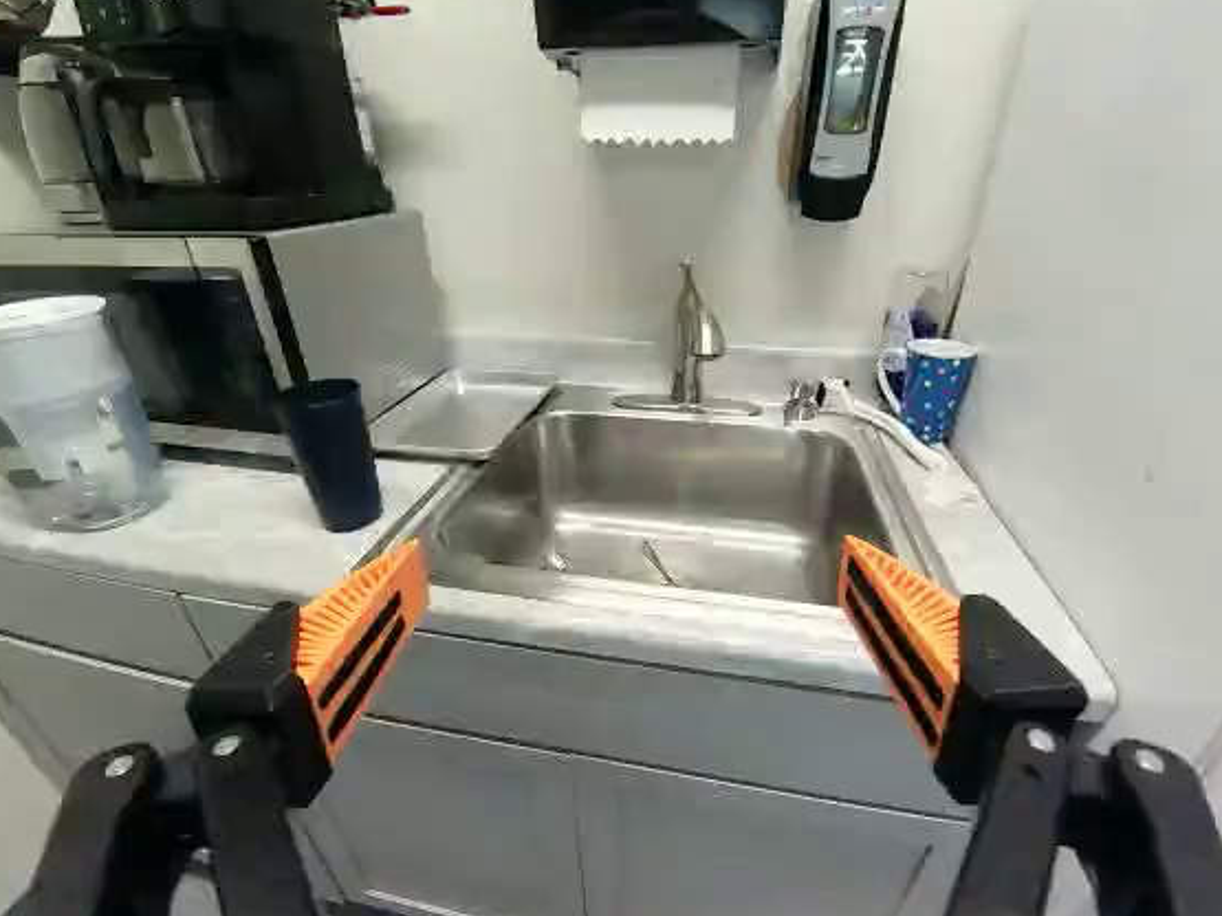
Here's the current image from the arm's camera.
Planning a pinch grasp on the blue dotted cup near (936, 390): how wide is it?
Approximately 78 mm.
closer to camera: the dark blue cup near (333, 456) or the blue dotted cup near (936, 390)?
The dark blue cup.
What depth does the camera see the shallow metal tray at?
Approximately 913 mm.
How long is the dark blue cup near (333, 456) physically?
Approximately 180 mm.
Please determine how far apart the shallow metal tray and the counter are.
Approximately 402 mm.
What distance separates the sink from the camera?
Approximately 938 mm.
